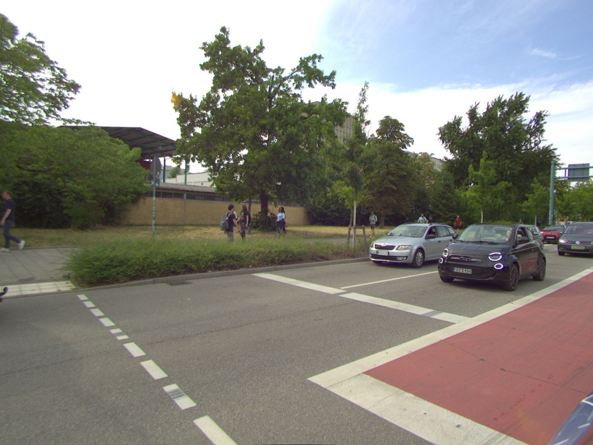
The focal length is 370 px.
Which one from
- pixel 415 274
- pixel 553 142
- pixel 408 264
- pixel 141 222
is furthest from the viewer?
pixel 553 142

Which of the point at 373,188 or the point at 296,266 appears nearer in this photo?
the point at 296,266

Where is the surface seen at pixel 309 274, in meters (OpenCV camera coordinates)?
(0.34, 1.34, 9.89)

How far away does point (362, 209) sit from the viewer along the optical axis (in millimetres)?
43085

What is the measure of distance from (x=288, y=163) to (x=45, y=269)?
1263 cm

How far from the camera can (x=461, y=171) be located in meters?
50.8

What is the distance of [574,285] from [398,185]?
27.6 m

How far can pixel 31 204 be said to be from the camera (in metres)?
19.9

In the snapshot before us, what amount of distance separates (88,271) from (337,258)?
7661 millimetres

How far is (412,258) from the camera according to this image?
466 inches

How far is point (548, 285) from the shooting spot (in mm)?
8828

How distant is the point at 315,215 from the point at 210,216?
534 inches

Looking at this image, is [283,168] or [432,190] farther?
[432,190]

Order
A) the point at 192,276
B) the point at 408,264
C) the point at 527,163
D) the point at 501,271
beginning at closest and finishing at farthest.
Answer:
the point at 501,271
the point at 192,276
the point at 408,264
the point at 527,163

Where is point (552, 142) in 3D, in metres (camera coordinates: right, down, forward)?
(33.35, -10.03, 47.57)

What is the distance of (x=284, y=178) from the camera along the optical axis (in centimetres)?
2215

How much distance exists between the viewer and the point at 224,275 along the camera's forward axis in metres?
9.55

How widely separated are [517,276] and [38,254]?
12900 mm

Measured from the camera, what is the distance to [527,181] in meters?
49.3

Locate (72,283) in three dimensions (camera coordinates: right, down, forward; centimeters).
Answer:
(-473, 125, 780)

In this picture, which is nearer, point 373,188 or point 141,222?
point 141,222

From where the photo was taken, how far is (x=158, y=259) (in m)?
8.67

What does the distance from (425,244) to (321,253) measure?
350cm
